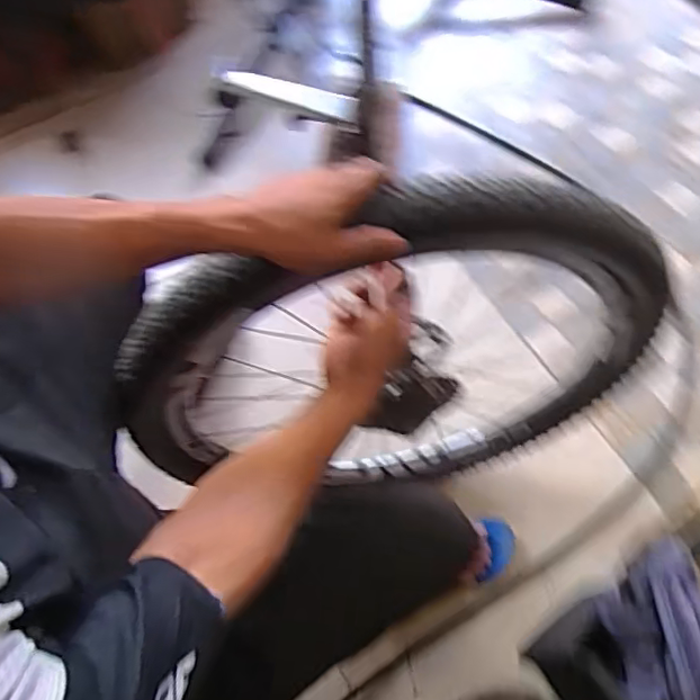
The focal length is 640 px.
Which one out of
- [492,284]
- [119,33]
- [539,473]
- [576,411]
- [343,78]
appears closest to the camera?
[576,411]

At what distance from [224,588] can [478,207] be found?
0.36 m

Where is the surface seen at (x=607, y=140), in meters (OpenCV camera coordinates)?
(0.582, -0.475, 1.449)

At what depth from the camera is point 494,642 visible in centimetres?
99.1

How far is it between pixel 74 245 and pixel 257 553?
258 mm

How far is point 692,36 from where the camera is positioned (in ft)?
5.11

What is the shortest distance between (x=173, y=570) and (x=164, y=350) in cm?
26.4

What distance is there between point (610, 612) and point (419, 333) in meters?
0.44

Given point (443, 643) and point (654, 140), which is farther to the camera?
point (654, 140)

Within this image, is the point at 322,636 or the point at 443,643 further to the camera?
the point at 443,643

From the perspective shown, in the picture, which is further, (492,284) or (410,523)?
(492,284)

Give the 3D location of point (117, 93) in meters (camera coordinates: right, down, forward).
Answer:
(-0.542, -0.597, 1.493)

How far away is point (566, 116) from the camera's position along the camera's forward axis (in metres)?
1.48

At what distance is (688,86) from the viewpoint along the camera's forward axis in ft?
4.90

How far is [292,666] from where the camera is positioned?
0.56m

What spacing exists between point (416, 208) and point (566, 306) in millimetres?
867

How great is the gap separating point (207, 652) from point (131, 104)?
4.588 feet

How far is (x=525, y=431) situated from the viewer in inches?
40.36

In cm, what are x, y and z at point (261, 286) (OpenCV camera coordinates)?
(-8.0, -5.8, 58.0)

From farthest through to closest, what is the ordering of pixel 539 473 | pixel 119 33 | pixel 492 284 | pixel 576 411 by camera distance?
pixel 119 33
pixel 492 284
pixel 539 473
pixel 576 411

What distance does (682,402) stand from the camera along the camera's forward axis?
3.873 ft

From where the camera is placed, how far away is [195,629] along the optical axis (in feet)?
1.27

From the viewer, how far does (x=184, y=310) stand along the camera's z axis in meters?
0.59
